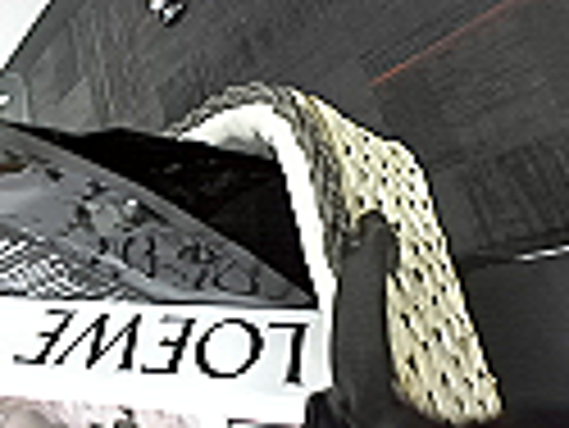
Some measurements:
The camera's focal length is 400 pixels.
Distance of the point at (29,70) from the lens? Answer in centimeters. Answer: That's 185.6 cm.
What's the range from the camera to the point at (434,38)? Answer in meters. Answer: Around 0.792 m.
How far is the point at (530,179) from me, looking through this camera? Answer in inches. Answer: I'd say 27.0 in.
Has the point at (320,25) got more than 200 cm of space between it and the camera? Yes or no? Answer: No.
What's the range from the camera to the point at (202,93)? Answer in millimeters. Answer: I'd say 1168 mm.
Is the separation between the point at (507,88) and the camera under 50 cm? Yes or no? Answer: No.
